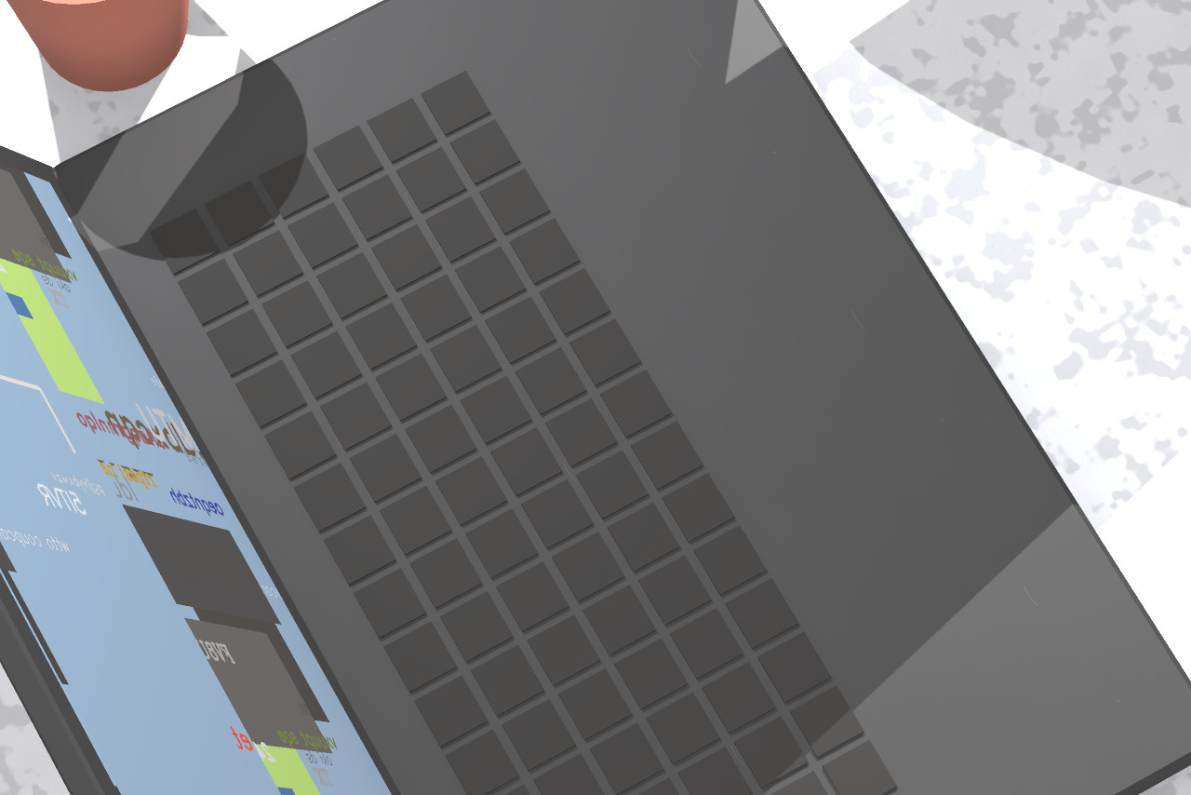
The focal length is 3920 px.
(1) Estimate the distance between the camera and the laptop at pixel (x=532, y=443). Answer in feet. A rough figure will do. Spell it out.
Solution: four feet
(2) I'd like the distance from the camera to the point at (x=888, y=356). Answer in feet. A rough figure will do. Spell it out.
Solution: four feet
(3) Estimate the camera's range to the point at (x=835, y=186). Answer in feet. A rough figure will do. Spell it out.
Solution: four feet
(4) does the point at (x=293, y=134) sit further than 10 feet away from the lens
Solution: no
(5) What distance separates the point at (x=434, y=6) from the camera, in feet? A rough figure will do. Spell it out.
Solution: four feet
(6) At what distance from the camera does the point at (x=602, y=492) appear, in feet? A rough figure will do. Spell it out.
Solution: four feet
